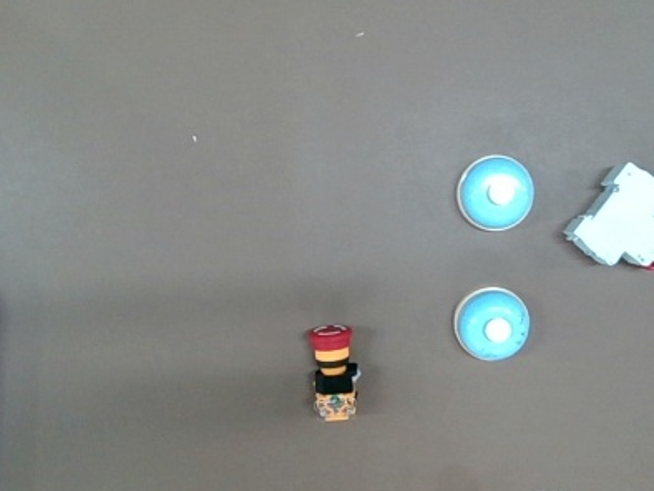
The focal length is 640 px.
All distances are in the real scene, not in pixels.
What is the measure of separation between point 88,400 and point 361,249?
0.279m

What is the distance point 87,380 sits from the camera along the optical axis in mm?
588

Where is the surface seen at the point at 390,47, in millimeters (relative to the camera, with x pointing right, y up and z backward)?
(55, 168, -550)

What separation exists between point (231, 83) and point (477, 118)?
8.36 inches

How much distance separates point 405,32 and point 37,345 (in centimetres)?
42.5

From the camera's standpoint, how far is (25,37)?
22.84 inches

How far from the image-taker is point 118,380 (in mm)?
585

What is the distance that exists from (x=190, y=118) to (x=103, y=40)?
0.324 feet

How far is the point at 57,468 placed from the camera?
23.40 inches

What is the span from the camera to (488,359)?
53.6 cm

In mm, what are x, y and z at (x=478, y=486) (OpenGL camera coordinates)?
(136, -217, -557)

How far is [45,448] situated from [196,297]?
197 mm

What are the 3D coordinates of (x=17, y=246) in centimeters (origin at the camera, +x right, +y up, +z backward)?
(-27.1, -0.1, -58.9)

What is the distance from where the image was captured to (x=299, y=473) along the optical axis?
57.2cm

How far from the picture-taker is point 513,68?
1.773ft

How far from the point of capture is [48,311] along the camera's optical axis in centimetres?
58.8

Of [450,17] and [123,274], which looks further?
[123,274]

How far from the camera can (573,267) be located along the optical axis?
542mm

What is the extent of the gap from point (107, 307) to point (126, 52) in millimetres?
222

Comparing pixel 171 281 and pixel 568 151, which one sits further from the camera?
pixel 171 281
